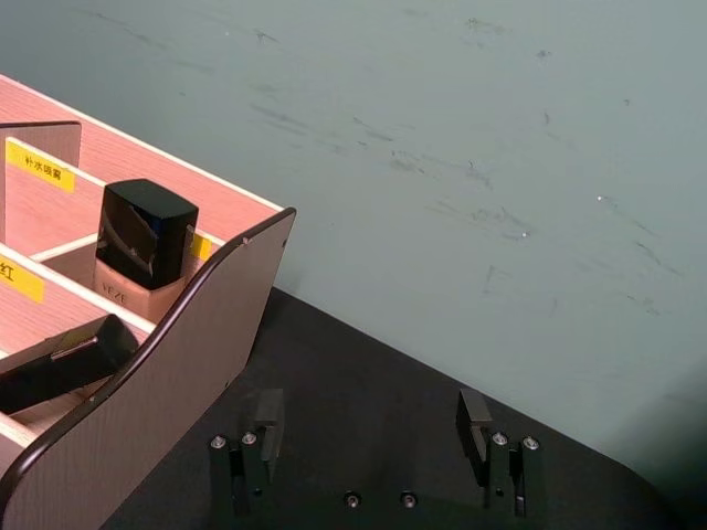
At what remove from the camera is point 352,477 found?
284mm

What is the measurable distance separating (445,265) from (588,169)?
13.9cm

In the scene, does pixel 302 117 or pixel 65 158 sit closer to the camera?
pixel 65 158

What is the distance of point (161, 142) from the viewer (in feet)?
1.469

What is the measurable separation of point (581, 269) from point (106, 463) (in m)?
0.359

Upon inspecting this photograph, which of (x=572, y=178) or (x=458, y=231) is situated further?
(x=458, y=231)

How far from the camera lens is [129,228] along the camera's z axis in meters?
0.200

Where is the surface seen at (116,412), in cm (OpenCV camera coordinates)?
(-9.3, 5.9, 17.2)

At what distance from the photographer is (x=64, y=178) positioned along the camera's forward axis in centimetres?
24.9

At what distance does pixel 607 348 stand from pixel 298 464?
0.936 ft

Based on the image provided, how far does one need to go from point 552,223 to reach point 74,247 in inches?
13.45

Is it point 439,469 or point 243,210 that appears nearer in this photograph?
point 243,210

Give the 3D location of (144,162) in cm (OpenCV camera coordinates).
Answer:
(-13.9, -6.9, 29.2)

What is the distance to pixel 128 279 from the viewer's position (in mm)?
212

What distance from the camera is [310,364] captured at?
36.5 cm

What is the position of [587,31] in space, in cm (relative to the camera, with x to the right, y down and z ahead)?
(16.9, -16.8, 30.9)

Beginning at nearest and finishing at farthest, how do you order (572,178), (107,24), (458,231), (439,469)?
(439,469), (572,178), (458,231), (107,24)

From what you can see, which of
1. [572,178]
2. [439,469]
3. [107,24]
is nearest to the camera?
[439,469]

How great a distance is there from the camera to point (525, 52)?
0.324m

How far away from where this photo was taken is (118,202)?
0.197 metres

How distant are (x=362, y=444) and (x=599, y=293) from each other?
0.235m

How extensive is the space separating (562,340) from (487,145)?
0.618 feet

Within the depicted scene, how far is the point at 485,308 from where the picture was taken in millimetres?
403
